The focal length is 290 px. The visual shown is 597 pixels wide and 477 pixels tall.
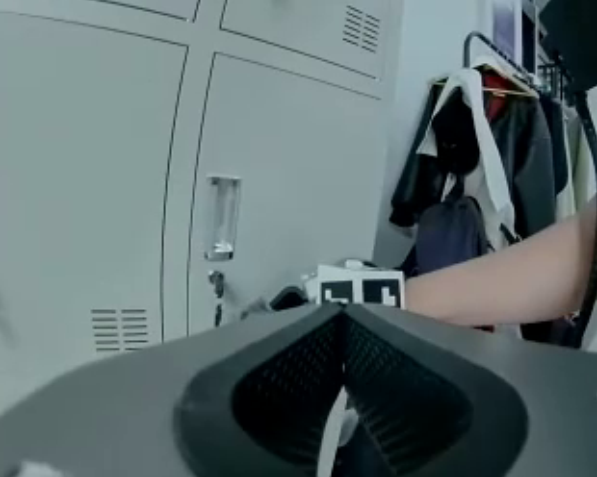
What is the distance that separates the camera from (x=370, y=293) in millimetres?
273

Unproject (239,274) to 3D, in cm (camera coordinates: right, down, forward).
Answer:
(-7.9, 4.9, 40.4)

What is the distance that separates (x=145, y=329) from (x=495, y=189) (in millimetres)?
925

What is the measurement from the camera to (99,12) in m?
0.233

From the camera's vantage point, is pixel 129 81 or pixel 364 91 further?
pixel 364 91

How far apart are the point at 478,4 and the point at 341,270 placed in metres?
1.681

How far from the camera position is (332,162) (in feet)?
1.347

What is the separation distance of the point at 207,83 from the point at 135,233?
0.195 m

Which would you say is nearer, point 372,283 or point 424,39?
point 372,283

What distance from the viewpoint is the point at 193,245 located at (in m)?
0.366

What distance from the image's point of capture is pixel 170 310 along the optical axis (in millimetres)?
380

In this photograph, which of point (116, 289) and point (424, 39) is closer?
point (116, 289)

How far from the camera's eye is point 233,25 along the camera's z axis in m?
0.296

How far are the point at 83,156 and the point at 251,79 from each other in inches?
8.48

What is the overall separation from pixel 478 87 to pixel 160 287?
3.148 ft

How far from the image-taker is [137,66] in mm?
272

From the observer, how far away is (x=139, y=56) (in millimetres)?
269

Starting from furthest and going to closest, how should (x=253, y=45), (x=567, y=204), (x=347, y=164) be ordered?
(x=567, y=204) → (x=347, y=164) → (x=253, y=45)

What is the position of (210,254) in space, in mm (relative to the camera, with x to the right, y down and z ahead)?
(-112, 23, 379)

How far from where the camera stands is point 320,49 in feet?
1.143

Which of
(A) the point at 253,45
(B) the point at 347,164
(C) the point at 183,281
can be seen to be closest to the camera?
(A) the point at 253,45

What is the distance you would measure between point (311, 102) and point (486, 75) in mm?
958

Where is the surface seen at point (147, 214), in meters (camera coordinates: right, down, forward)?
(-0.177, -0.022, 0.332)
